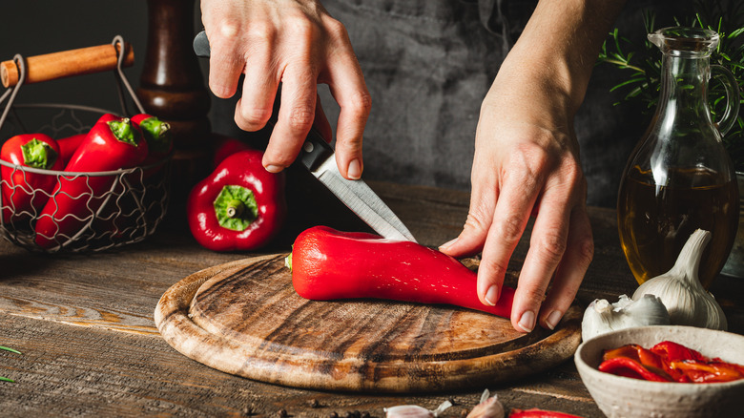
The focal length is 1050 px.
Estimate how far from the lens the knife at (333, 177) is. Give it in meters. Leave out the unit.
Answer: 0.793
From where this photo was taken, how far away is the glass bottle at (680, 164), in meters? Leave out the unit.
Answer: 0.749
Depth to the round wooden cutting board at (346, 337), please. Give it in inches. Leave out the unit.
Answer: 28.7
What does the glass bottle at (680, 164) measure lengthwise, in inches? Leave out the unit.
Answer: 6.9
